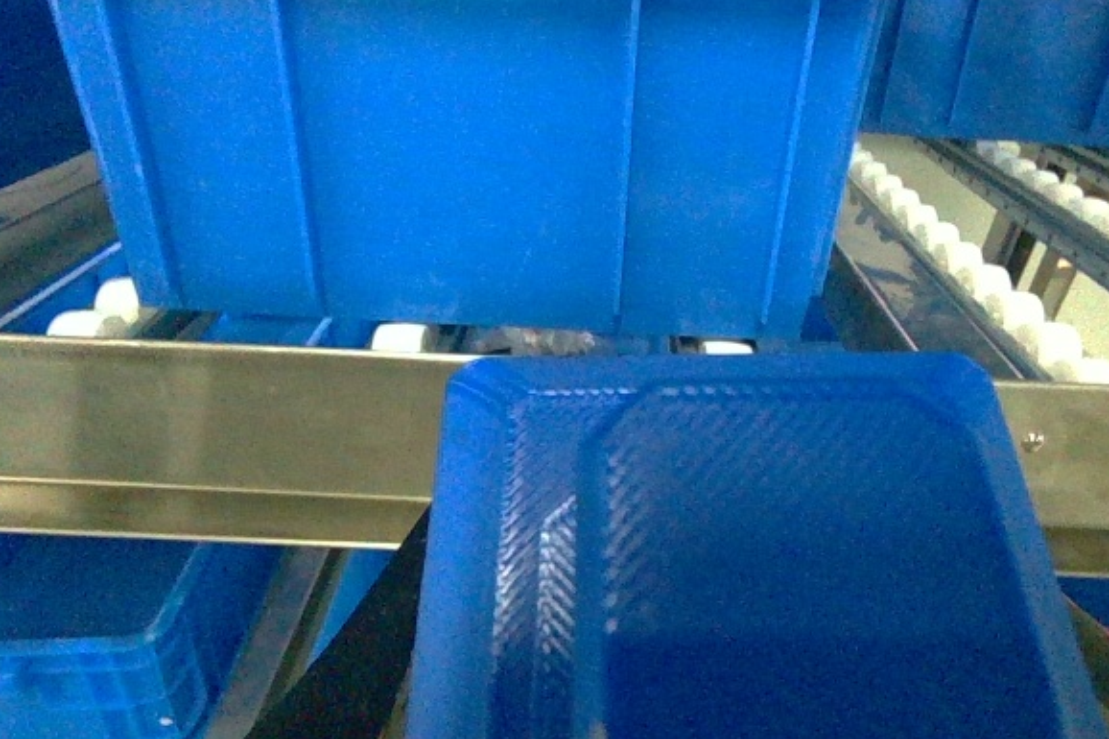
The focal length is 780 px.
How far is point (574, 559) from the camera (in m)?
0.07
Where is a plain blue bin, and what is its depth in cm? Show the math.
Location: (369, 118)
Edges: (82, 102), (851, 141)
Apparent size = √((851 - 82)² + (141 - 102)²) = 770 px
True size ≈ 30.1 cm
Depth = focal length × true size / apparent size = 780 × 30.1 / 770 = 30.5 cm
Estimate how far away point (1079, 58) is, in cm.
70.2
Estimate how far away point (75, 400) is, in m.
0.29
